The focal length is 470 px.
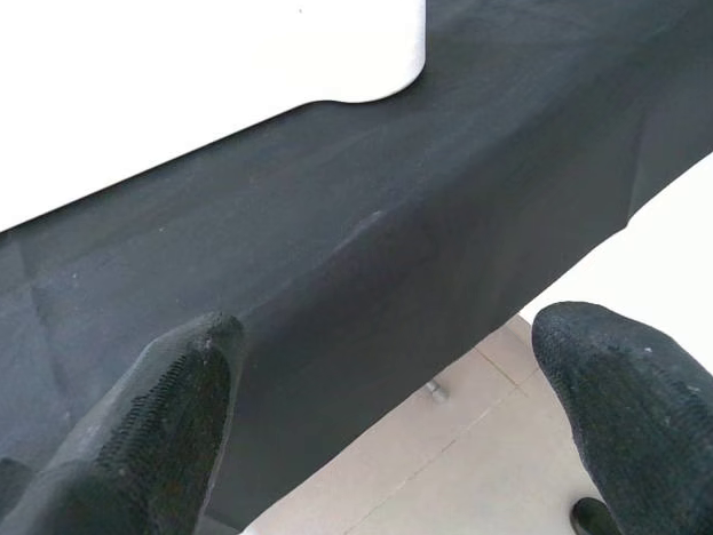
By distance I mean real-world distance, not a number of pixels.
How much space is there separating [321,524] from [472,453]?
0.292 meters

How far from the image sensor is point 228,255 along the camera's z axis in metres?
0.191

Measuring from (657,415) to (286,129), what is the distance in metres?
0.201

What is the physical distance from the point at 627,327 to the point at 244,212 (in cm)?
16.2

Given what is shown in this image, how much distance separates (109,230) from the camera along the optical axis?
0.695 ft

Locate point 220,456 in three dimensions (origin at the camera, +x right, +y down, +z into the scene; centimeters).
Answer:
(-2.4, 3.4, 8.1)

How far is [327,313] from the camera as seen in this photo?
0.190 metres

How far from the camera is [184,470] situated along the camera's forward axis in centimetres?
6.8

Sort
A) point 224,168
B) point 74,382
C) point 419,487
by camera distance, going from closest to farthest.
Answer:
point 74,382
point 224,168
point 419,487

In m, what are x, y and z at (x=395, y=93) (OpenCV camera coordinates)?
(0.019, -0.087, 0.229)

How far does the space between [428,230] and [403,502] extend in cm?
72.3

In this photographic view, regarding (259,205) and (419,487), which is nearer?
(259,205)

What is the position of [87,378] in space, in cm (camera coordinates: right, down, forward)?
(-9.8, 4.1, 16.8)

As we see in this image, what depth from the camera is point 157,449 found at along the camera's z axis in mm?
63

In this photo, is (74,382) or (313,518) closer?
(74,382)

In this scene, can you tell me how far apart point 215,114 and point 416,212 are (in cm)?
10.6

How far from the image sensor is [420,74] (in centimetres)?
23.5

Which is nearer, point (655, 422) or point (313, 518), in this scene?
point (655, 422)

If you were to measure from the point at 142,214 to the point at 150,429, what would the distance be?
17.2 centimetres

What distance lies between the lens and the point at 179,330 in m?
0.084

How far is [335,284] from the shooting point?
0.610ft

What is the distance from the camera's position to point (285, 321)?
0.179 m

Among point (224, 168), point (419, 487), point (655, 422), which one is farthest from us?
point (419, 487)
